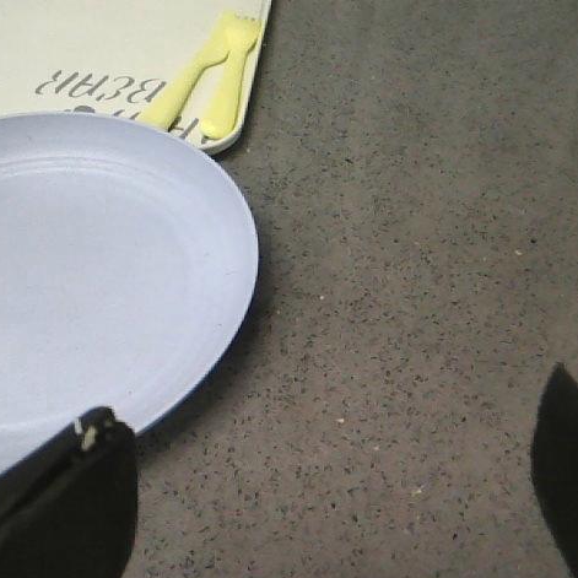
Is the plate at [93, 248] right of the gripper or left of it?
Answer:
left
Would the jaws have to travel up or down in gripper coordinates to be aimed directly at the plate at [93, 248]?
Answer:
down
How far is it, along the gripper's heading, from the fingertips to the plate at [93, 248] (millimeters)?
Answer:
221
